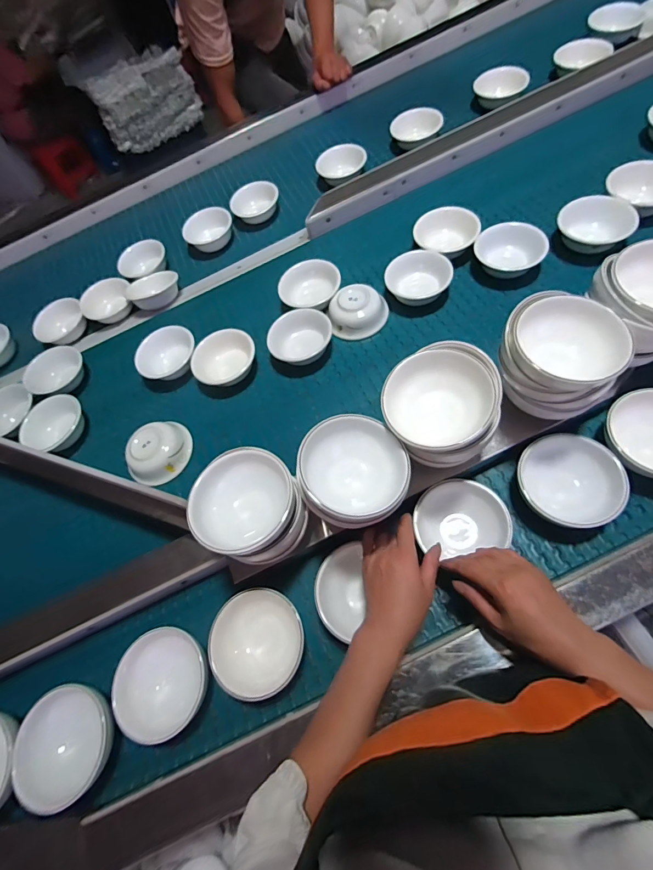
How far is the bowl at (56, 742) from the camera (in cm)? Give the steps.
Edges: (61, 685), (61, 812)
Actual size ≈ 15.2 cm
Size in pixels = 812 − 685 = 127 px
Focal length ≈ 380 px
Depth = focal length × actual size / size in pixels = 380 × 15.2 / 127 = 45.5 cm
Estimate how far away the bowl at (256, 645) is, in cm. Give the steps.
Edges: (254, 589), (254, 703)
Actual size ≈ 14.2 cm
Size in pixels = 703 − 589 = 114 px
Depth = focal length × actual size / size in pixels = 380 × 14.2 / 114 = 47.3 cm
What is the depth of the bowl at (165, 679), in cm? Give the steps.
Edges: (159, 627), (159, 745)
Actual size ≈ 14.7 cm
Size in pixels = 745 − 627 = 118 px
Depth = focal length × actual size / size in pixels = 380 × 14.7 / 118 = 47.3 cm
